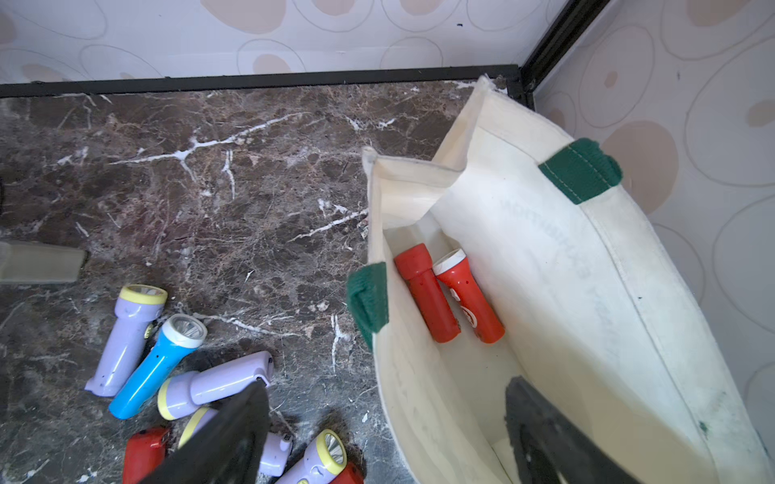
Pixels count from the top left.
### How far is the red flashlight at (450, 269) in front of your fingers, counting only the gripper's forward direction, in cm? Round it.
23 cm

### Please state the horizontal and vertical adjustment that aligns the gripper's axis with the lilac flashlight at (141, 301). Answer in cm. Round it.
30 cm to the left, 12 cm down

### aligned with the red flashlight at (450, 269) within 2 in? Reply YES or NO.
NO

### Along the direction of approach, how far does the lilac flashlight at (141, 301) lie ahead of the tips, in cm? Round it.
20 cm

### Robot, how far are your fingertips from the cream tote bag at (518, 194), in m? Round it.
0.21 m

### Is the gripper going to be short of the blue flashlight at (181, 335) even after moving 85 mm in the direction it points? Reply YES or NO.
YES

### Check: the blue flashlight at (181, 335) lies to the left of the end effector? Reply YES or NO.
YES

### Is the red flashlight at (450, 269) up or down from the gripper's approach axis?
down

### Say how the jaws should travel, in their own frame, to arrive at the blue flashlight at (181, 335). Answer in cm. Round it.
24 cm to the left, 15 cm down, 18 cm forward

